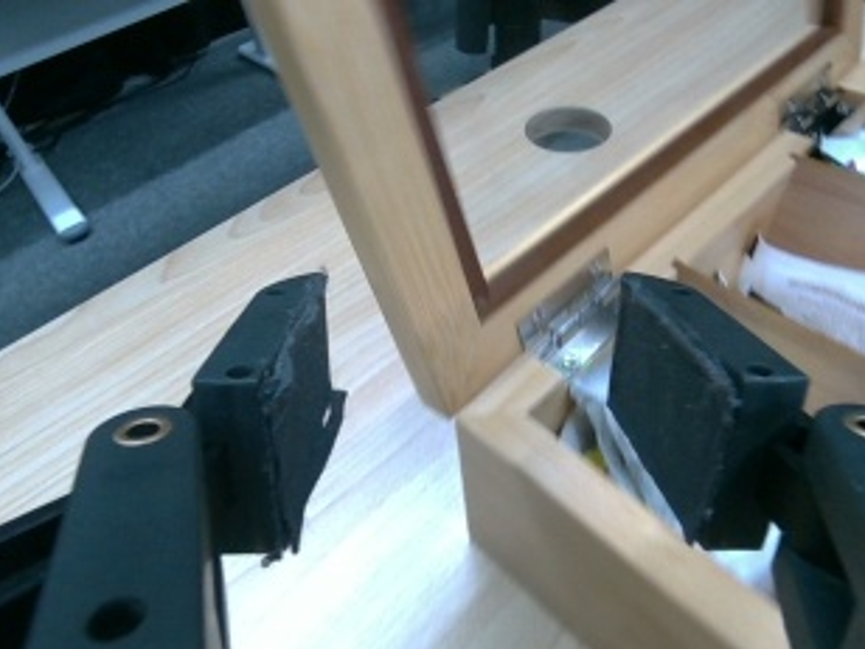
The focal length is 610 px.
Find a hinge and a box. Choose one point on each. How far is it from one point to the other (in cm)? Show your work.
Hinge: at (565, 330), depth ≈ 16.3 cm
Box: at (624, 178), depth ≈ 17.7 cm
Offset across the image ≈ 4.9 cm
Depth offset = 17.7 - 16.3 = 1.4 cm
Total distance = √(offset across the image² + depth offset²) = √(4.9² + 1.4²) = 5.1 cm
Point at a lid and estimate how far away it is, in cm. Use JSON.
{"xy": [470, 257], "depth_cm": 14.0}
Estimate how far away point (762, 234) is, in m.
0.212
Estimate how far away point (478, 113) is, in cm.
37.9
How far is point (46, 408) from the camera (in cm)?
25.8
